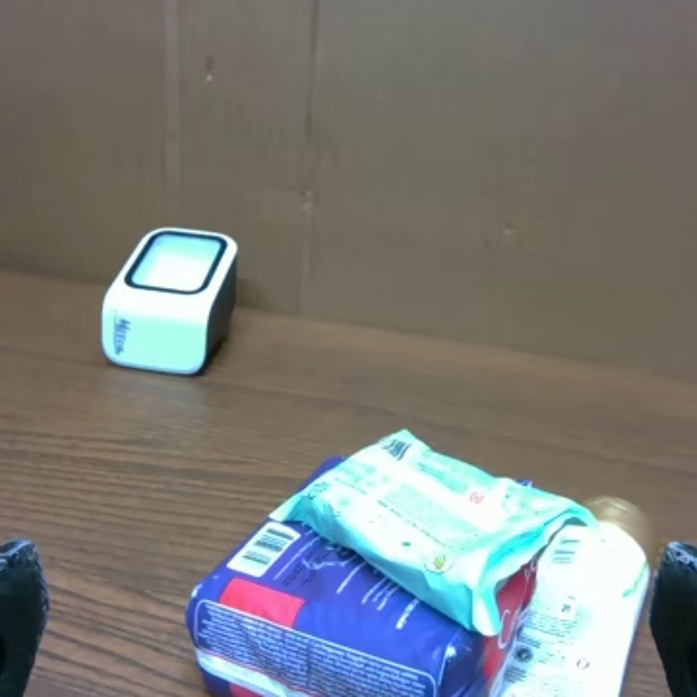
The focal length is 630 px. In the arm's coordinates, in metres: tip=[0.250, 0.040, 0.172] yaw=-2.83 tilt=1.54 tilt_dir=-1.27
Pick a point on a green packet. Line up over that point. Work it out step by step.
Green packet: at (442, 523)
Going straight down, the gripper lands: below the image
Offset right in the image: about 0.048 m
Offset up in the image: about 0.125 m
Image right, in the arm's axes = (cos(yaw), sin(yaw)) = (cos(-2.83), sin(-2.83)) = (-0.952, -0.307)
Image up, in the arm's axes = (-sin(yaw), cos(yaw)) = (0.307, -0.952)
Move = offset right * image right + offset up * image up = 0.048 * (-0.952, -0.307) + 0.125 * (0.307, -0.952) = (-0.007, -0.134) m
Target = tip + move = (0.250, 0.040) + (-0.007, -0.134) = (0.243, -0.094) m
Length of the move = sqrt((-0.007)^2 + (-0.134)^2) = 0.134 m
Lined up before moving (within 0.02 m)? 0.134 >= 0.02, so no
